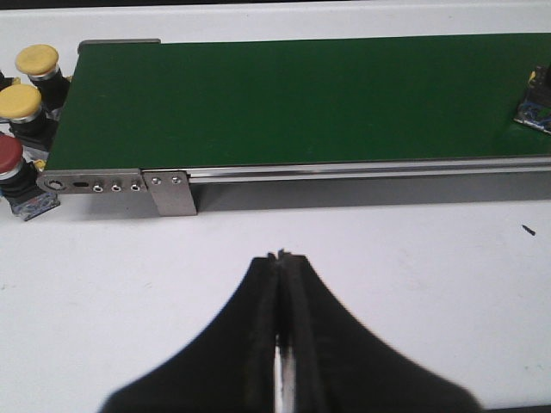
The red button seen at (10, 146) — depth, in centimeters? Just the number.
33.4
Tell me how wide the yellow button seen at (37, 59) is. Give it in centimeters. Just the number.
3.7
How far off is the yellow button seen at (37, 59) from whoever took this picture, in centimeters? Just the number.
38.9
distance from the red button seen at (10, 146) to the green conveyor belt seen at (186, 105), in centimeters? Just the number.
14.0
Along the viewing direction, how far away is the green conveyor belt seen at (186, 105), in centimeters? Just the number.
36.8
